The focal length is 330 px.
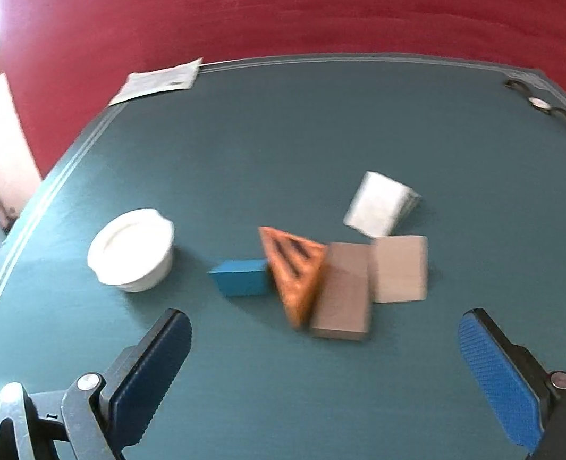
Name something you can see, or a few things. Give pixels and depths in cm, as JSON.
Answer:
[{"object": "teal table", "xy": [272, 161], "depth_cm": 28.6}, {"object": "paper sheet", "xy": [158, 82], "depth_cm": 46.0}, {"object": "brown block", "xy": [344, 300], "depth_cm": 17.2}, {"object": "orange striped triangle", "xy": [296, 268], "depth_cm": 17.2}, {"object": "pale wooden block", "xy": [400, 268], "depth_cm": 17.9}, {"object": "blue block", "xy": [241, 277], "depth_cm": 18.2}]

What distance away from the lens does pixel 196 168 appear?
294mm

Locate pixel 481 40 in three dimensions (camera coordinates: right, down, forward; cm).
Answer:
(33.7, -33.2, 42.4)

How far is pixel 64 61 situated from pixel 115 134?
36.9cm

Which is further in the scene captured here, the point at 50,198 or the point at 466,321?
the point at 50,198

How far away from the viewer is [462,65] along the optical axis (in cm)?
42.2

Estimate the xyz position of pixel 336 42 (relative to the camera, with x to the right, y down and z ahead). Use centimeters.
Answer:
(8.0, -31.1, 47.6)

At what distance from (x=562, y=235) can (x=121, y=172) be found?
1.348 ft

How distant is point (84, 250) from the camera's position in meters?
0.241

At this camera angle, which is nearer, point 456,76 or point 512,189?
point 512,189

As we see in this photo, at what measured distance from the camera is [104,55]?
50.8 centimetres

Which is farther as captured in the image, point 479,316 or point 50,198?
point 50,198

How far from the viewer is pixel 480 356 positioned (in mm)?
81

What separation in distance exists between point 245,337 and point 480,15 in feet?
1.939

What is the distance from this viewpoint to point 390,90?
14.42 inches

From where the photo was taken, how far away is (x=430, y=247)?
0.203 m

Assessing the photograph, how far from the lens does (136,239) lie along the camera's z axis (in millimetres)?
213

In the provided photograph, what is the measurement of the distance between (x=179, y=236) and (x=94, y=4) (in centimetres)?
55.0
